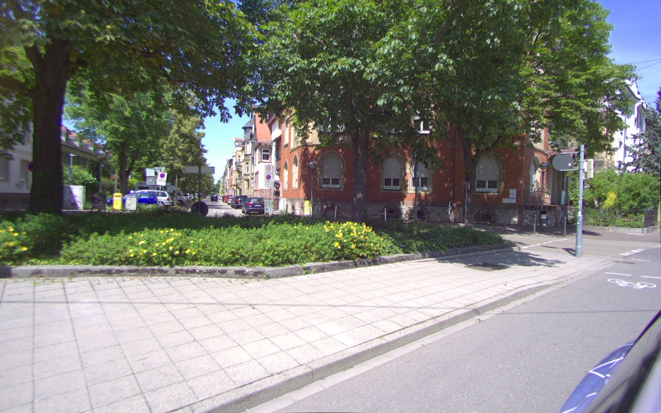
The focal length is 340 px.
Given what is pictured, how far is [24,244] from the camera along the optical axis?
17.5 ft

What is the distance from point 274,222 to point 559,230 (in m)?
17.5

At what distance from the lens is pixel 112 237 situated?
6.23 meters

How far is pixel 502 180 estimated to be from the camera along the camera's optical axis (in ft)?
75.3

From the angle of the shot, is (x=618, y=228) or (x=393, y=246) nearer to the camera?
(x=393, y=246)

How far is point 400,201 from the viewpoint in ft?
81.4

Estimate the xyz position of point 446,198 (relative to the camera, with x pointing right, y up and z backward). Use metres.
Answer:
(8.53, 0.31, -24.17)

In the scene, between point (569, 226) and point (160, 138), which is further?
point (160, 138)

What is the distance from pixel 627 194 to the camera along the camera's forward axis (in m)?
24.2

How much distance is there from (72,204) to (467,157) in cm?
2736

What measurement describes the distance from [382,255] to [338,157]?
18.2m

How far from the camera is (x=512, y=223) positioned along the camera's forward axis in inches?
891

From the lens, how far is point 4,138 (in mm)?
17082

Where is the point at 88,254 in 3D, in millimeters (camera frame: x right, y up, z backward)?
(-3676, -781, -5287)

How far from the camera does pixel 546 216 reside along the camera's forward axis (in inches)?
752

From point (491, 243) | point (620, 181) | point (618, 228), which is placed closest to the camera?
point (491, 243)

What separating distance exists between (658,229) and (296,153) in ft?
80.4

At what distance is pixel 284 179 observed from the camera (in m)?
32.5

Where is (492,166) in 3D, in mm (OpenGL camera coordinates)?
(11359, 2348, -23310)

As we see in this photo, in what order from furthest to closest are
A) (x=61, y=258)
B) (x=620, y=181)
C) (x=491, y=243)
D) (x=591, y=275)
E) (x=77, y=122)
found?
(x=77, y=122) > (x=620, y=181) > (x=491, y=243) > (x=591, y=275) > (x=61, y=258)

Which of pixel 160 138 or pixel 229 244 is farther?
pixel 160 138

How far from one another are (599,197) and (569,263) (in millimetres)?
21919

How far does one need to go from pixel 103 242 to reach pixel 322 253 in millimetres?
3761
